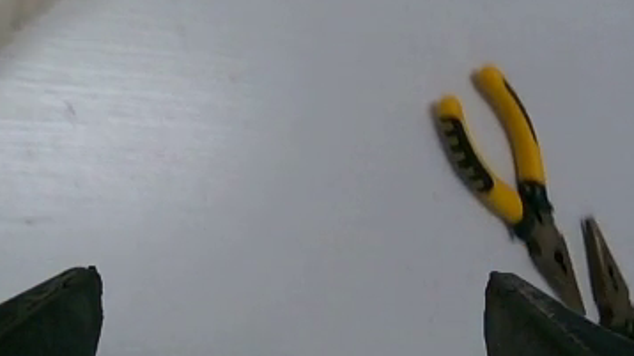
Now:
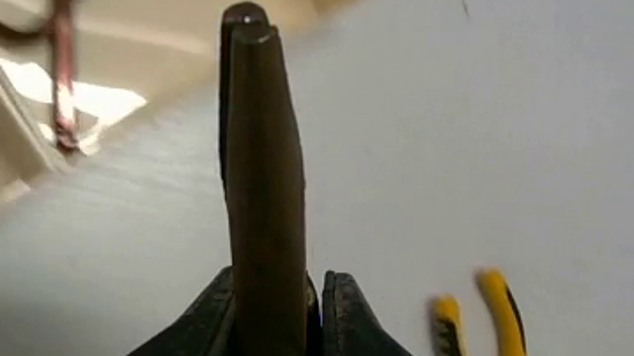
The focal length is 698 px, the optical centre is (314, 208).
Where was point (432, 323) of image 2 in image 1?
[437, 125]
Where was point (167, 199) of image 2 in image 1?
[147, 32]
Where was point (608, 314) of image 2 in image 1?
[611, 99]
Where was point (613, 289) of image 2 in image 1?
[612, 74]
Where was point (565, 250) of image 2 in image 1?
[555, 41]
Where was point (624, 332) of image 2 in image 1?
[631, 115]
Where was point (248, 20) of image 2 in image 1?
moved
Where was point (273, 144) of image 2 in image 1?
moved
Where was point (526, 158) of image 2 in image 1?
out of view
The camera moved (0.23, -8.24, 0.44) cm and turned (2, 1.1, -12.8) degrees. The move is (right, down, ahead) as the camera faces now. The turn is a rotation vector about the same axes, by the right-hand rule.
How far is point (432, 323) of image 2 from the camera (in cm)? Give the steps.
In image 1: (437, 125)
Lens distortion: small
Corrected for the turn = (437, 125) rotated by (-2, -1.1, 12.8) degrees = (436, 177)
Parallax in y = 177 - 323 = -146 px
Pixels from centre = 177 - 208 = -31 px
Depth = (focal length * move down - pixels from centre * move ahead) / parallax = (698 * (-8.24) - (-31) * 0.44) / (-146) = (-5751.52 - (-13.64)) / (-146) = -5737.88 / (-146) = 39.3 cm
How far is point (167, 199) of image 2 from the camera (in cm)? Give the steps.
In image 1: (147, 32)
Lens distortion: small
Corrected for the turn = (147, 32) rotated by (-2, -1.1, 12.8) degrees = (175, 23)
Parallax in y = 23 - 199 = -176 px
Pixels from centre = 23 - 208 = -185 px
Depth = (focal length * move down - pixels from centre * move ahead) / parallax = (698 * (-8.24) - (-185) * 0.44) / (-176) = (-5751.52 - (-81.4)) / (-176) = -5670.12 / (-176) = 32.2 cm
